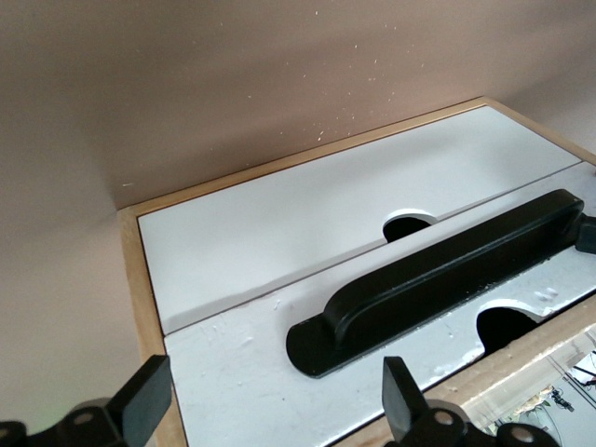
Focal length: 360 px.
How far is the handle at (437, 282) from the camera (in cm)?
20.7
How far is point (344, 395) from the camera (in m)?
0.17
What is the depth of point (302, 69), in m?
0.25
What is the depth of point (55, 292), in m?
0.28
